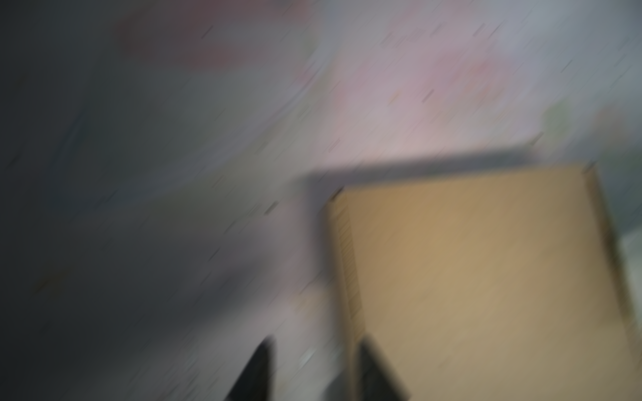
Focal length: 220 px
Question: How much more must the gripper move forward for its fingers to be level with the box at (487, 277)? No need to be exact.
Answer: That'd be 54 mm.

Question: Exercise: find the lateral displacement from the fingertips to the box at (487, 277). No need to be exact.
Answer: I'd say 117 mm right.

